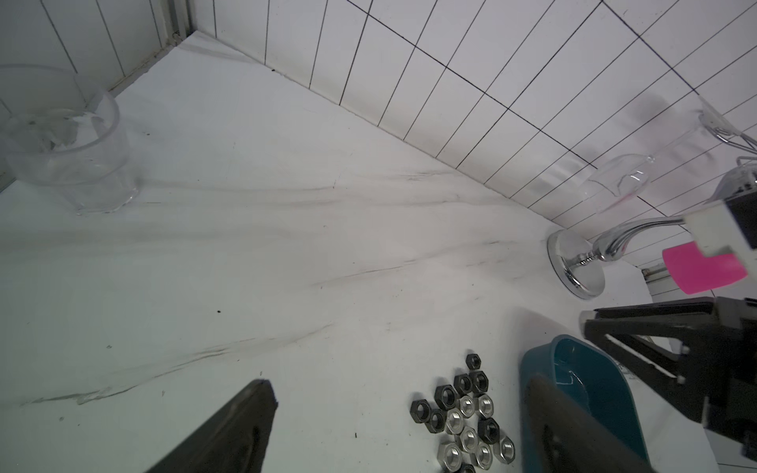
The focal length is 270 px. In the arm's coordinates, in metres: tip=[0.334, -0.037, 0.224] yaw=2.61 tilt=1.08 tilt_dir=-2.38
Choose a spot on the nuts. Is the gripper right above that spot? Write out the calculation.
Nuts: pixel (469, 439)
Spot straight below the gripper: (287, 400)
Offset right in the picture ≈ 0.215 m
Offset up in the picture ≈ -0.036 m
Picture right, in the arm's axes = (cos(yaw), sin(yaw)) = (cos(2.61), sin(2.61)) = (-0.862, 0.507)
Picture up, in the arm's axes = (-sin(yaw), cos(yaw)) = (-0.507, -0.862)
Move = offset right × picture right + offset up × picture up = 0.215 × (-0.862, 0.507) + (-0.036) × (-0.507, -0.862) = (-0.167, 0.140) m
Target = tip + move = (0.334, -0.037) + (-0.167, 0.140) = (0.167, 0.103) m
Distance to move = √((-0.167)² + 0.140²) = 0.218 m
Lined up (within 0.02 m)? 0.218 ≥ 0.02, so no
